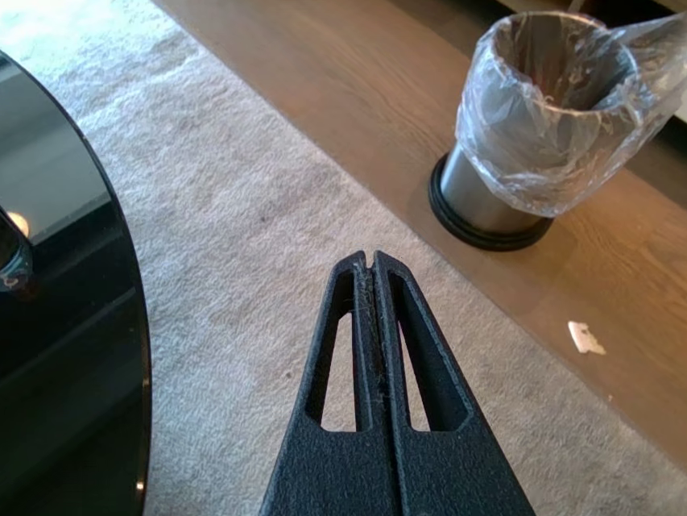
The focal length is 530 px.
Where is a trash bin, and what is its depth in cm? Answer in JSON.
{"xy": [532, 129], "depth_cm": 66.1}
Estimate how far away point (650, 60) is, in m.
0.678
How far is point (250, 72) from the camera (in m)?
1.074
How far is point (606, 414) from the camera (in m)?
0.776
